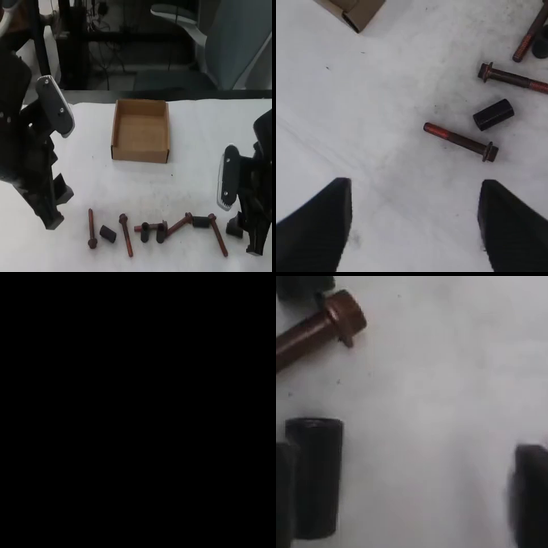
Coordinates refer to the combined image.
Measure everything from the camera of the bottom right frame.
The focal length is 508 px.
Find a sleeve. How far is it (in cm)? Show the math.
Location: (315, 475)
Edge pixels: (314, 418), (314, 539)
Span in pixels = 539 - 418 = 121 px
True span ~ 3.6 cm
Depth = focal length * true span / span in pixels = 508 * 3.6 / 121 = 15.1 cm
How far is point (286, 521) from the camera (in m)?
0.110
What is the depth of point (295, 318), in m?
0.159
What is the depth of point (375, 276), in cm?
16.8
